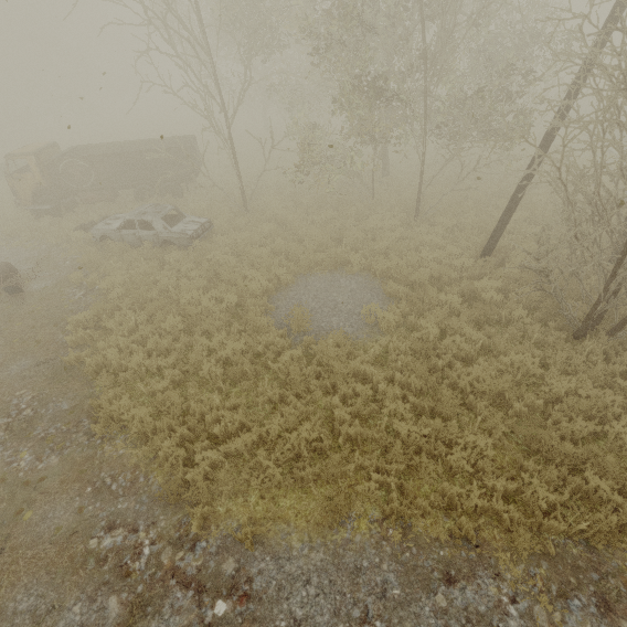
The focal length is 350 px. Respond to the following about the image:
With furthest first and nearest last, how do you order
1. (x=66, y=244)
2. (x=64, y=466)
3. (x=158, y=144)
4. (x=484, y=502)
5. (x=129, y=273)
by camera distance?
(x=158, y=144), (x=66, y=244), (x=129, y=273), (x=64, y=466), (x=484, y=502)

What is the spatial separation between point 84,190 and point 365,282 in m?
14.5

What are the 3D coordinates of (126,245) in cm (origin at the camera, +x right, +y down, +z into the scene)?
(-664, -244, 1265)

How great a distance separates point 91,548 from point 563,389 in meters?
8.18

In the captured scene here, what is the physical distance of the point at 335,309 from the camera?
9.69m

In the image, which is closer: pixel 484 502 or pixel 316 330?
pixel 484 502

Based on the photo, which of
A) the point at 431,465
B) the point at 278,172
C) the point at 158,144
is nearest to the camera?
the point at 431,465

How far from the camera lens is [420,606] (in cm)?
460

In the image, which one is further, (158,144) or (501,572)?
(158,144)

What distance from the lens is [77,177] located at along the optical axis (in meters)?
16.0

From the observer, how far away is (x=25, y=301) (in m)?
11.1

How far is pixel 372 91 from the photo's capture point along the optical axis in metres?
10.2

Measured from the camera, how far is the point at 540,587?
4643 millimetres

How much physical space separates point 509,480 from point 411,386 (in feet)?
7.79

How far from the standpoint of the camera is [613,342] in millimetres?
7564

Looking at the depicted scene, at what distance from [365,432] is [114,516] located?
4.27 meters

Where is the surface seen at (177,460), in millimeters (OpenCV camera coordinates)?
(-2365, 2552, 6300)

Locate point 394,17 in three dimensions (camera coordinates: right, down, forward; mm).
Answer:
(2573, -9386, 10784)

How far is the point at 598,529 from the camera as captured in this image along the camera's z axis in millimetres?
4822

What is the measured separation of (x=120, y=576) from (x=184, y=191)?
16.0 meters

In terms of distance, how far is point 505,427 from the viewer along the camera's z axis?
5.99 m

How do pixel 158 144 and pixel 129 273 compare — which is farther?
pixel 158 144
